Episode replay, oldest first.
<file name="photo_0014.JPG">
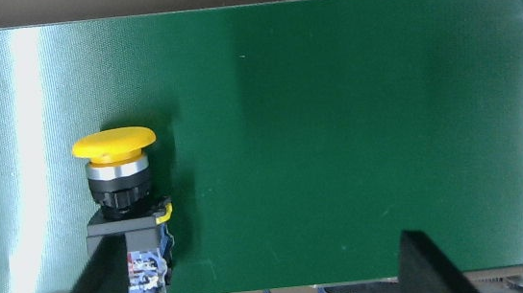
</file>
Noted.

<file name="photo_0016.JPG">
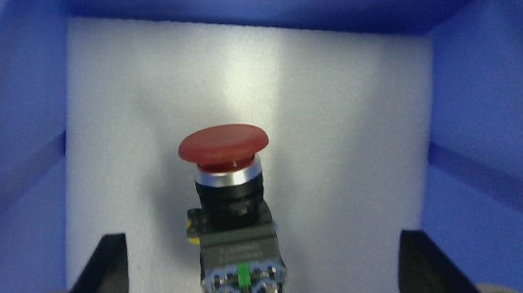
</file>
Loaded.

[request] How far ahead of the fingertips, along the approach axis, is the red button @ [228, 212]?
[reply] 0.024 metres
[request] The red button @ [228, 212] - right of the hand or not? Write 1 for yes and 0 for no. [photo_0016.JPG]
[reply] 0
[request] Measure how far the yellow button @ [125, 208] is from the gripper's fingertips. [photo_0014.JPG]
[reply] 0.083 metres
